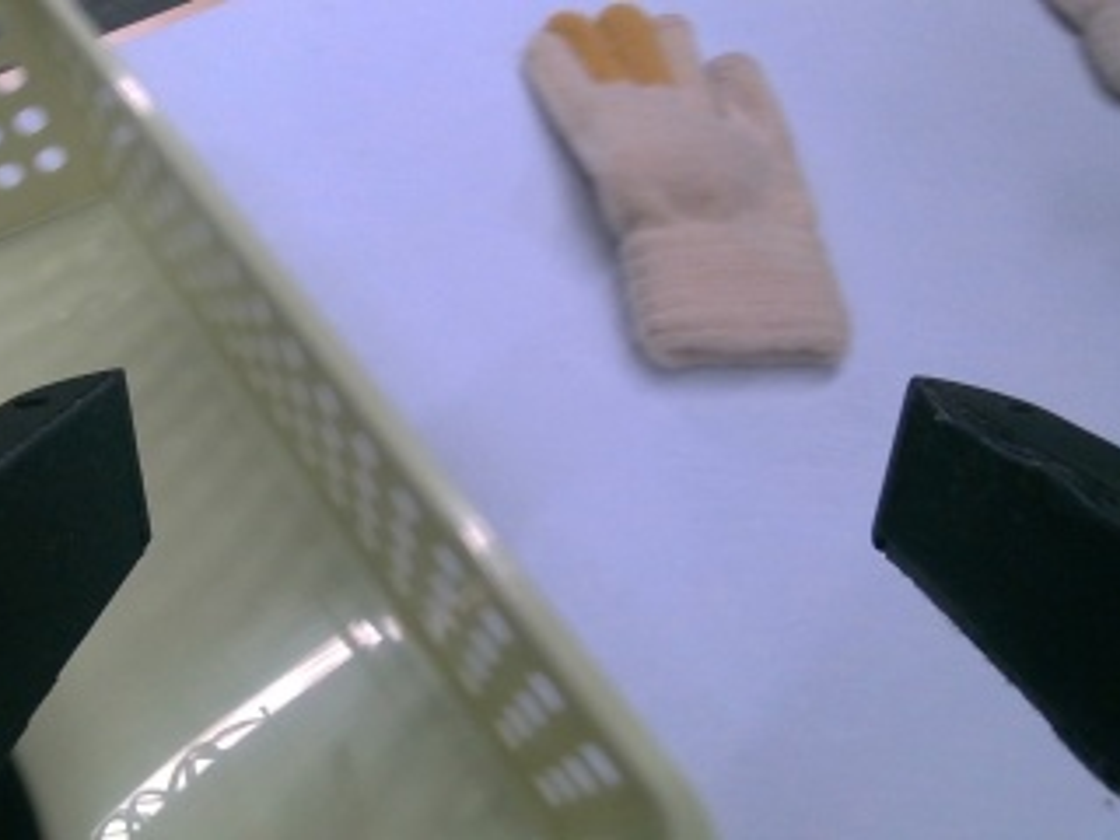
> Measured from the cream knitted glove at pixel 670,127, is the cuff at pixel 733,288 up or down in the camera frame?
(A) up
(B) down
B
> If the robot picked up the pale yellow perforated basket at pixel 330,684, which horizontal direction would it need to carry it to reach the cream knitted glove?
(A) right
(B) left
A
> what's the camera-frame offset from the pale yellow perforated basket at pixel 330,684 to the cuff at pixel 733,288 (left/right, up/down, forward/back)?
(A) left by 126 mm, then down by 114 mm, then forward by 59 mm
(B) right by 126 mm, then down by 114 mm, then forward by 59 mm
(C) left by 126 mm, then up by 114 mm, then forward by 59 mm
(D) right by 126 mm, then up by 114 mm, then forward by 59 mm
D
